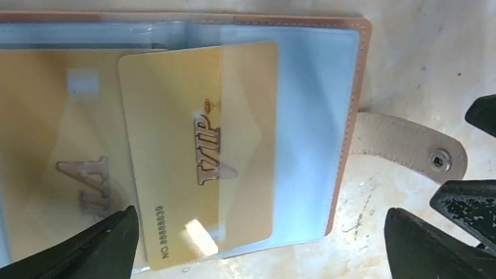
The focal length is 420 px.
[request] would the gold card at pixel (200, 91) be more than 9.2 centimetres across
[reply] no
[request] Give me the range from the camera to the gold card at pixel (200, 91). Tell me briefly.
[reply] Roughly 14.1 centimetres.
